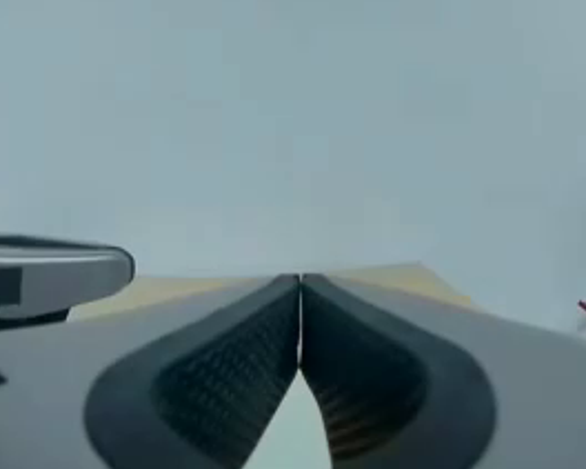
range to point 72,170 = 44 inches
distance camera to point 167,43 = 40 inches
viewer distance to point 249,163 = 43 inches
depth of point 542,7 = 38 inches
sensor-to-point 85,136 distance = 43 inches
